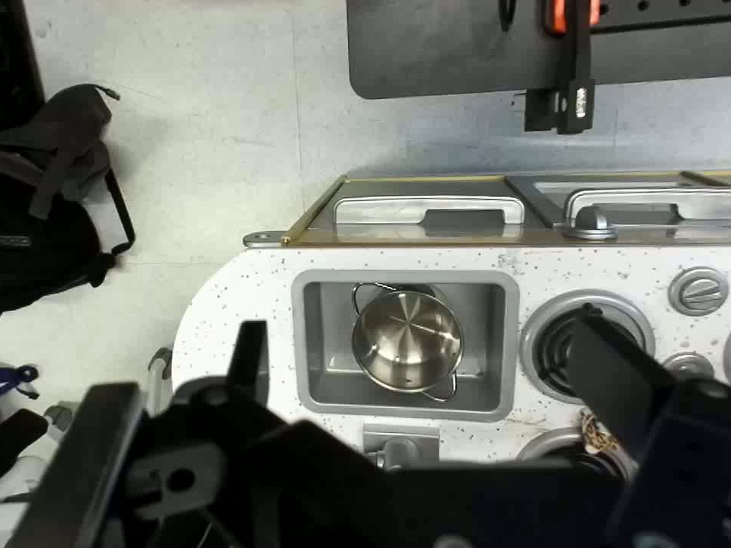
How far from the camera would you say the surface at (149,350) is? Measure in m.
The surface at (149,350) has a depth from the camera of 1.435 metres.
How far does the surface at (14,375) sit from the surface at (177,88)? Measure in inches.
In the real scene, the surface at (177,88) and the surface at (14,375) are separated by 36.4 inches, point to point.
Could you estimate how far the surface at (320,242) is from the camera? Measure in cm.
The surface at (320,242) sits 67.9 centimetres from the camera.
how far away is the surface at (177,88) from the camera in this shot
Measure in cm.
Along the camera's viewing axis, the surface at (177,88) is 119.0 centimetres out.
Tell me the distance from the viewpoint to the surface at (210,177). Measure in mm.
Measured from the camera, the surface at (210,177) is 1246 millimetres away.
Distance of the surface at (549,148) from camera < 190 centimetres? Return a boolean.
true
